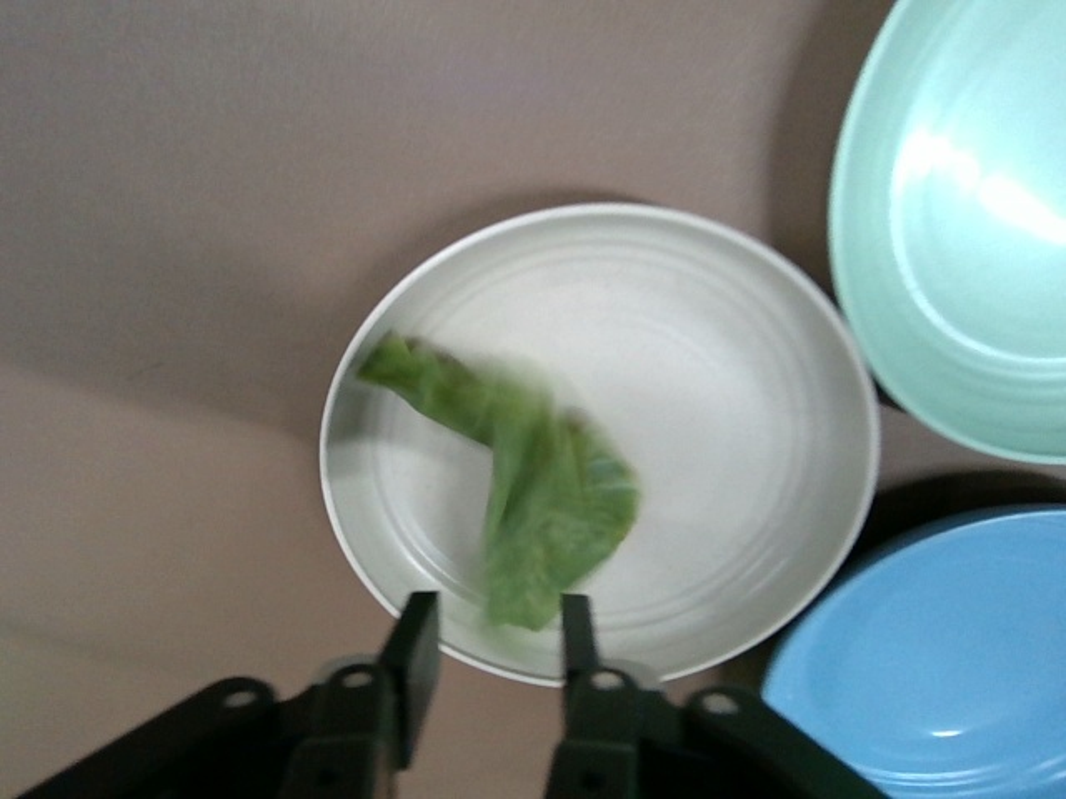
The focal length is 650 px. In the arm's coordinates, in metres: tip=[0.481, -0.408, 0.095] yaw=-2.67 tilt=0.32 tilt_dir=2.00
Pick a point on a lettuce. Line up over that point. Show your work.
Lettuce: at (530, 500)
Going straight down, the gripper lands at: (511, 501)
Gap right in the picture: about 0.006 m
Gap up in the picture: about 0.001 m
Picture right, in the arm's axes = (cos(yaw), sin(yaw)) = (cos(-2.67), sin(-2.67)) = (-0.891, -0.454)
Picture up, in the arm's axes = (-sin(yaw), cos(yaw)) = (0.454, -0.891)
Move = gap right * picture right + gap up * picture up = 0.006 * (-0.891, -0.454) + 0.001 * (0.454, -0.891) = (-0.005, -0.004) m
Goal = tip + move = (0.481, -0.408) + (-0.005, -0.004) = (0.476, -0.412) m
Distance to move = sqrt((-0.005)^2 + (-0.004)^2) = 0.006 m
Lined up before moving (within 0.02 m)? 0.006 < 0.02, so yes
